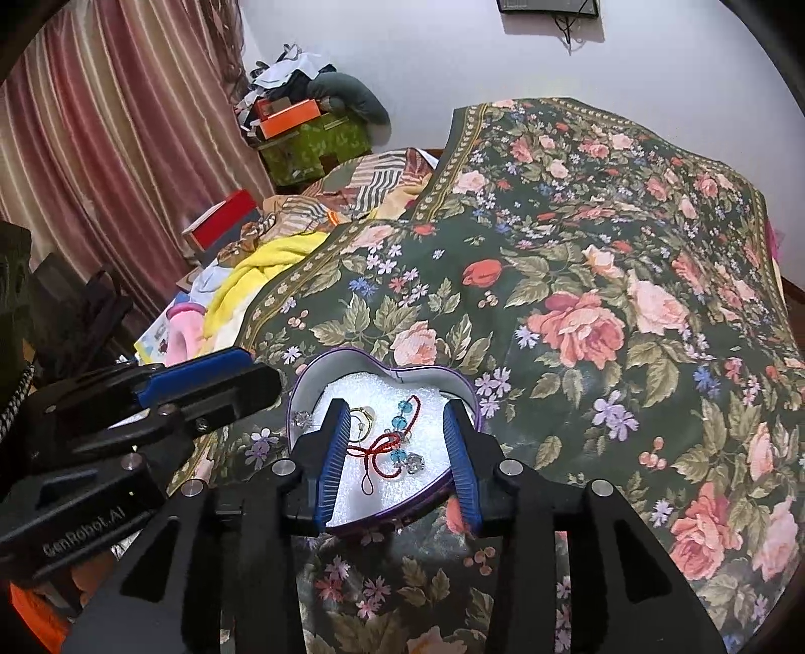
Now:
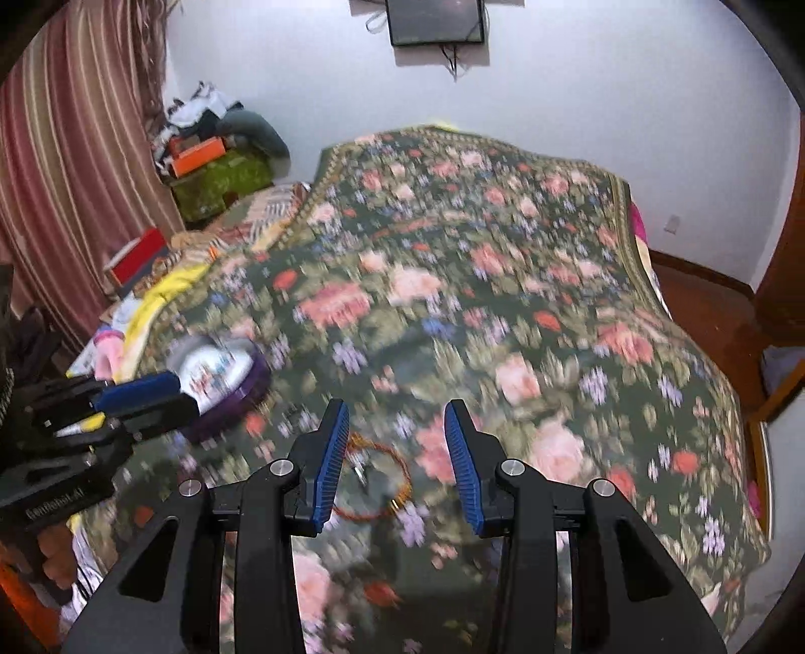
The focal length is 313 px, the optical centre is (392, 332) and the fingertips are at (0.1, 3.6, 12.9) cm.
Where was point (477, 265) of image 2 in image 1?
[686, 281]
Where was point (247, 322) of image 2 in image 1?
[418, 325]
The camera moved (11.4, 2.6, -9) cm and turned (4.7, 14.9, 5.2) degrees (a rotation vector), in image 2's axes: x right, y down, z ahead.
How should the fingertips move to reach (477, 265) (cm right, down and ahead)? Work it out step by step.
Match in image 1: (686, 281)
Lens distortion: too large to triangulate
Estimated depth ~ 34.3 cm
Right of the camera ~ 9.8 cm
Down from the camera ~ -7.7 cm
Offset = (right, down, depth) - fingertips = (9.8, -7.7, 34.3) - (0.1, 3.6, 12.9) = (9.7, -11.3, 21.4) cm
Between the fingers? no
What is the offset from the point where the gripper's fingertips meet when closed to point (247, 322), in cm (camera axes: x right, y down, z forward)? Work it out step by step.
Match in image 1: (418, 325)
Lens distortion: too large to triangulate
Estimated depth ~ 29.5 cm
Right of the camera ~ -14.8 cm
Down from the camera ~ -1.0 cm
Offset = (right, down, depth) - fingertips = (-14.8, -1.0, 29.5) - (0.1, 3.6, 12.9) = (-14.9, -4.6, 16.6) cm
Between the fingers? no
